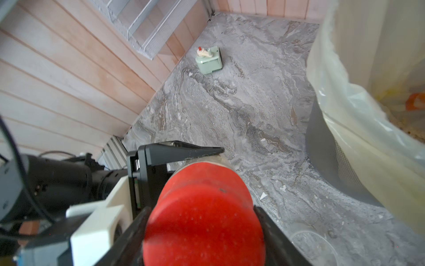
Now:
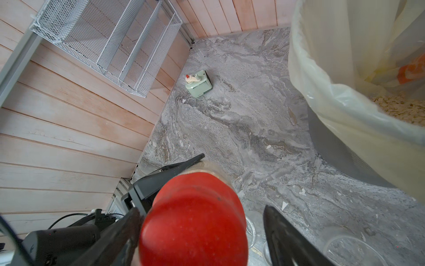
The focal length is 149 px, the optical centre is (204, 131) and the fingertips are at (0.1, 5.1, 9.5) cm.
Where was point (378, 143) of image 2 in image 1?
[373, 153]
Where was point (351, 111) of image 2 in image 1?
[358, 114]
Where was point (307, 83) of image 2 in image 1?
[323, 78]
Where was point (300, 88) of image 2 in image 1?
[314, 82]
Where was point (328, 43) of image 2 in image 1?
[354, 45]
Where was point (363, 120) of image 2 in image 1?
[367, 125]
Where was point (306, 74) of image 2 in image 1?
[325, 68]
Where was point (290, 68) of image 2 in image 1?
[310, 62]
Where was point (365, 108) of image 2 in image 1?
[373, 113]
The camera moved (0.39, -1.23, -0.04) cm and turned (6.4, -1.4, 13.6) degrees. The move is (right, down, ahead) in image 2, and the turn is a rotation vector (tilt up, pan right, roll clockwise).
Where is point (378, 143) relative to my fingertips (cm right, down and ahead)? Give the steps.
Same point in image 1: (373, 153)
Lens distortion: small, but non-square pixels can throw off triangulation
Depth ≈ 11.3 cm
Right of the camera = (x − centre x) × depth ÷ focal length = (378 − 204) × 11.3 ÷ 149 = 13.2 cm
Down from the camera = (y − centre y) × depth ÷ focal length = (143 − 131) × 11.3 ÷ 149 = 0.9 cm
From the fingertips = (right, down, depth) − fingertips = (13.2, 0.9, 11.3) − (0.1, 5.1, 9.5) = (13.1, -4.2, 1.8) cm
Between the fingers? no
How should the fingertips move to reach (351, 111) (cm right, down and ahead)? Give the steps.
Same point in image 1: (358, 114)
Lens distortion: small
Without the rotation = (358, 114) rotated by (-6.4, 1.4, -13.6) degrees = (356, 94)
Parallax in y = 94 − 111 = -17 px
Pixels from centre = 94 − 131 = -37 px
Depth = (focal length × move down − pixels from centre × move ahead) ÷ parallax = (149 × (-1.23) − (-37) × (-0.04)) ÷ (-17) = (-183.27 − 1.48) ÷ (-17) = -184.75 ÷ (-17) = 10.9 cm
Right of the camera = (x − centre x) × depth ÷ focal length = (351 − 204) × 10.9 ÷ 149 = 10.8 cm
Down from the camera = (y − centre y) × depth ÷ focal length = (111 − 131) × 10.9 ÷ 149 = -1.5 cm
From the fingertips = (right, down, depth) − fingertips = (10.8, -1.5, 10.9) − (0.1, 5.1, 9.5) = (10.7, -6.6, 1.4) cm
Between the fingers? no
